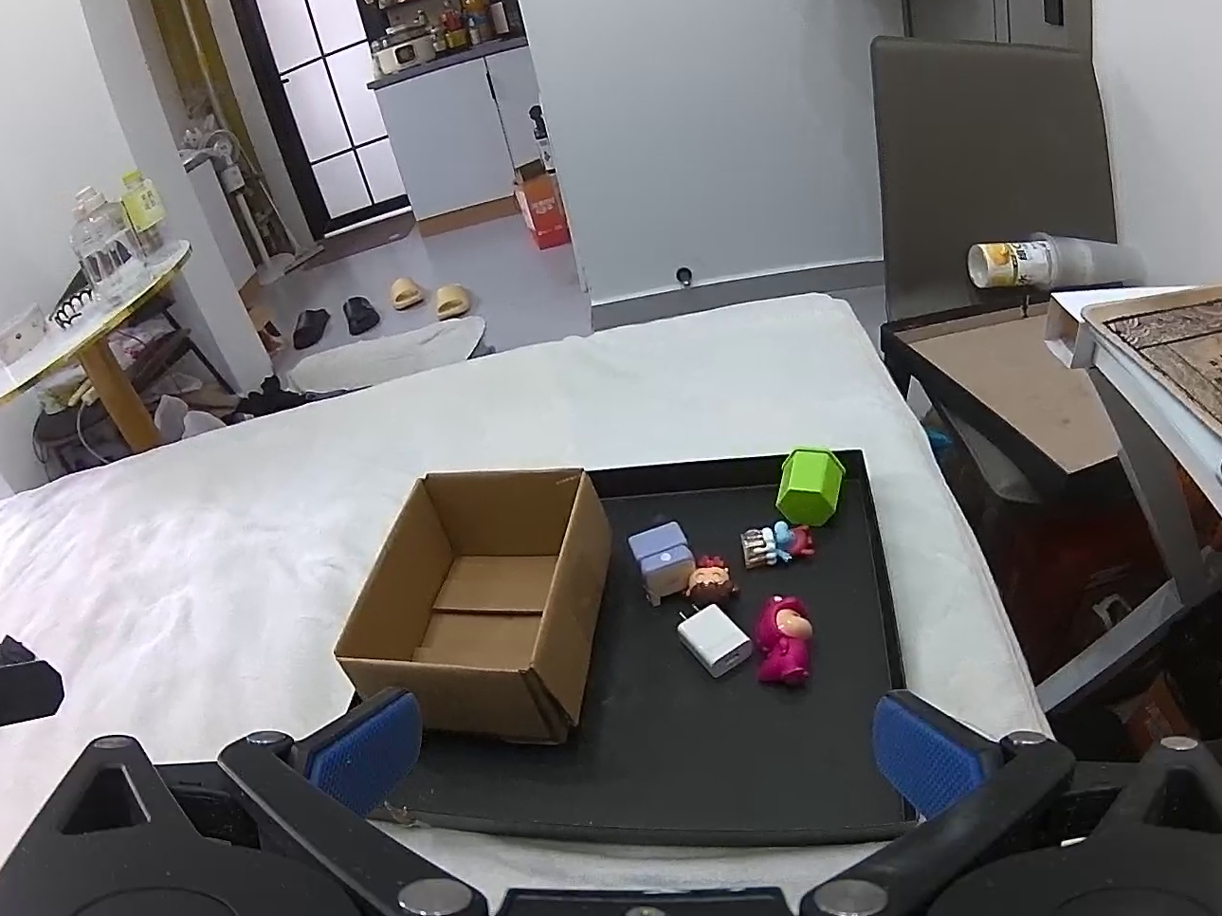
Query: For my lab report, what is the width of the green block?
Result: 47 mm
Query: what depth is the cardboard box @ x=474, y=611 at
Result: 540 mm
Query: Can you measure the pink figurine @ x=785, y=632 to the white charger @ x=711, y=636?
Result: 52 mm
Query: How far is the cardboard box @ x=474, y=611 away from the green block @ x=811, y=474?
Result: 284 mm
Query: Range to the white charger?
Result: 477 mm
